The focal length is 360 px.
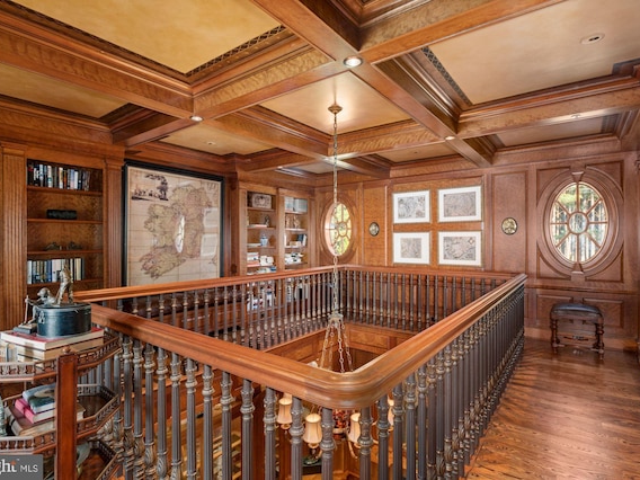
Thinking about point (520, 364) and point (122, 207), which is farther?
point (122, 207)

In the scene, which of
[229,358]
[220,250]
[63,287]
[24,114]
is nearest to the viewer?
[229,358]

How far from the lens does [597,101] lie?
130 inches

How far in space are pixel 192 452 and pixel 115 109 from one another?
393cm

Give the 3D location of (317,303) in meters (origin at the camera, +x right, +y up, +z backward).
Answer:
(-0.04, -0.93, -5.23)

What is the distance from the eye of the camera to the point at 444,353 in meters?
1.74

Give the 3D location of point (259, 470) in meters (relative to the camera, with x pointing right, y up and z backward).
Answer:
(-0.56, -2.15, -3.34)

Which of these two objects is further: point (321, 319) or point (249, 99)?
point (321, 319)

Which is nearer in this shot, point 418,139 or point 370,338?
point 418,139

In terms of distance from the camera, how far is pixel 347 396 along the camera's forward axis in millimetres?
1057

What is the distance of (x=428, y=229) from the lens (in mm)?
6655

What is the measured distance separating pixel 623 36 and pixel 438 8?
155 centimetres

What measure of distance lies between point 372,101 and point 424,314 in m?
3.19

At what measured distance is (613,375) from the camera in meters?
3.74

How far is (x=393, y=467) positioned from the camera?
1.34 m

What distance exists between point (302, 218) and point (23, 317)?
5.27 metres

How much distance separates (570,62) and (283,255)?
5.53 m

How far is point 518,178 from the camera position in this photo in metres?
5.69

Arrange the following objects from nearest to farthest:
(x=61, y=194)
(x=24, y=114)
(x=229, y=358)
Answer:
(x=229, y=358), (x=24, y=114), (x=61, y=194)

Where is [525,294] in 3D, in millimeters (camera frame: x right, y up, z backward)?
(3235, -859, -5564)

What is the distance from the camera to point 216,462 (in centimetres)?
384

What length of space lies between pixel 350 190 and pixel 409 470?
6.61 m

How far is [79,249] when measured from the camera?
469cm
